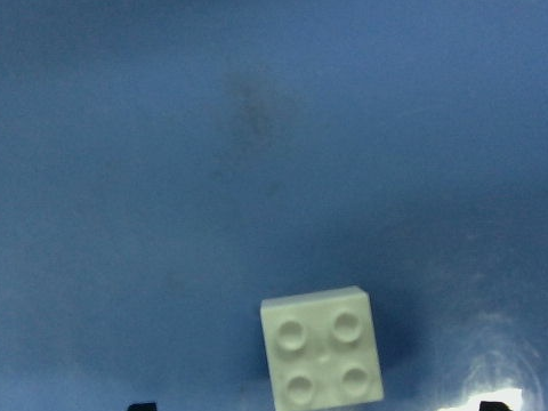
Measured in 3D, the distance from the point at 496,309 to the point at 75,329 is 6.0 inches.
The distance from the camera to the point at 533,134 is 7.5 inches.
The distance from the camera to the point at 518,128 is 7.5 inches.
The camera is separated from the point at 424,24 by 7.5 inches.
